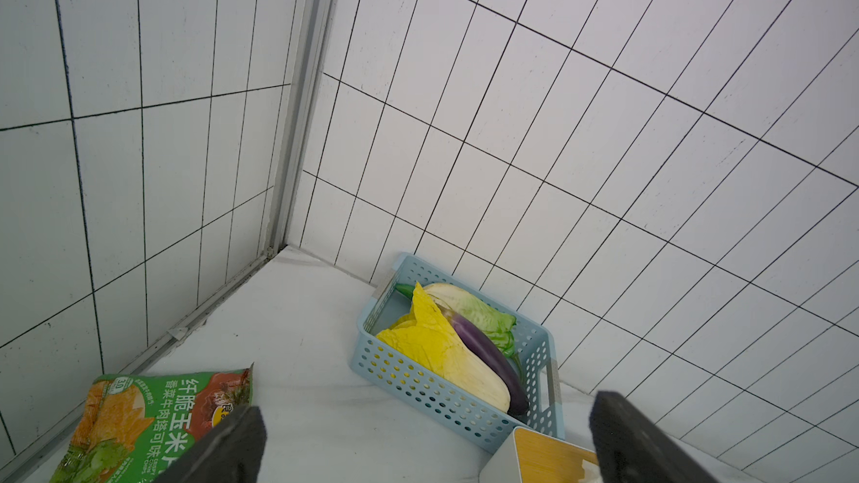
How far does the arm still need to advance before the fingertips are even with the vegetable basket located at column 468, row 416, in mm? 214 mm
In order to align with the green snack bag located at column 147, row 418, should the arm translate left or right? Left
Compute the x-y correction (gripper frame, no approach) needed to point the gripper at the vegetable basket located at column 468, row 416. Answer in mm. 77 mm right / 304 mm down
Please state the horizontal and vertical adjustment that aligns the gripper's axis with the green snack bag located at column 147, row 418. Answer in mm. 243 mm left / 196 mm down
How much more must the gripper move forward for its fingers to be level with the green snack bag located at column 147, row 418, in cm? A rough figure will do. 14 cm
